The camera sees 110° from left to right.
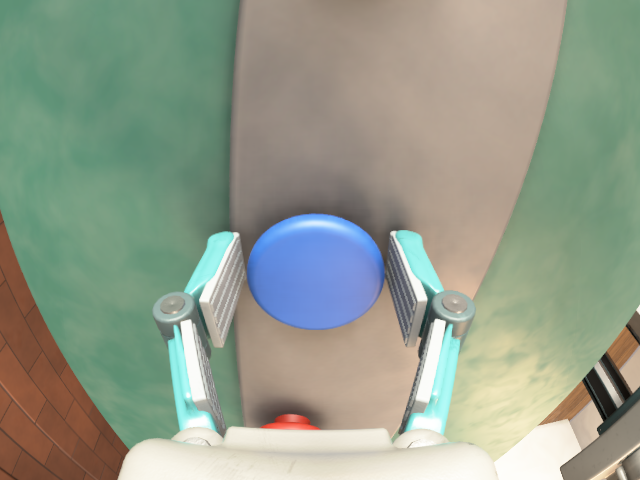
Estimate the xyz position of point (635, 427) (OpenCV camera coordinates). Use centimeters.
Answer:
(67.6, 40.2, 39.6)

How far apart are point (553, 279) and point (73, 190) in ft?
0.912

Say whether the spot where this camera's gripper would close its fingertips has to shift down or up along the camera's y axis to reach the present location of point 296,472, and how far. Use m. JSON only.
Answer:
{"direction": "down", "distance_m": 0.026}

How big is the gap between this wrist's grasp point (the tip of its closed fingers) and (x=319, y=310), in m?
0.017

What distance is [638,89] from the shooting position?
10.5 cm

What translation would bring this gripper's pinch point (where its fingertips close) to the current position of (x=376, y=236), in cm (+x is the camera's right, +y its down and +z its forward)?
(2.7, -1.4, 0.8)

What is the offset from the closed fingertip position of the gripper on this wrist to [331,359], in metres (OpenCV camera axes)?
(0.009, 0.059, 0.052)

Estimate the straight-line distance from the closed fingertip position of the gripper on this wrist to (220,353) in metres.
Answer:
0.107

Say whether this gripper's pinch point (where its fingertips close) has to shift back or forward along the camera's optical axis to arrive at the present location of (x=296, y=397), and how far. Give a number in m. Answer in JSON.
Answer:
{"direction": "forward", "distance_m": 0.075}

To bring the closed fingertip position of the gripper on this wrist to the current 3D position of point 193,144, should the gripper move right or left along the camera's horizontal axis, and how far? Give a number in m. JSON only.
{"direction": "left", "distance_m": 0.051}

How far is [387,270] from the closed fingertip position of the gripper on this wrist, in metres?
0.034

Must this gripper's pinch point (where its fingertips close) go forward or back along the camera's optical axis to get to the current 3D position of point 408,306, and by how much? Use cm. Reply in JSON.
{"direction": "back", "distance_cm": 2.6}

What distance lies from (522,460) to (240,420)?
3.037m

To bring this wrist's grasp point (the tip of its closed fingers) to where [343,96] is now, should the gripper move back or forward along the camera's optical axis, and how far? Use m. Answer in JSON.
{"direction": "back", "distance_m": 0.023}

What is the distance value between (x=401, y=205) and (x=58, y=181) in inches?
6.78

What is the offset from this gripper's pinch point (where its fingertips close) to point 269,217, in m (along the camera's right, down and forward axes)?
(-0.019, -0.022, 0.003)

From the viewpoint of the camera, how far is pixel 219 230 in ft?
0.496

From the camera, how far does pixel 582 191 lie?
13.8 cm

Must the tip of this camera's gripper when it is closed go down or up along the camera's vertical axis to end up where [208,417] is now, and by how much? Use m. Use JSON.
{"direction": "down", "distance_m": 0.033}

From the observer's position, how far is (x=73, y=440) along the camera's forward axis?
827 mm
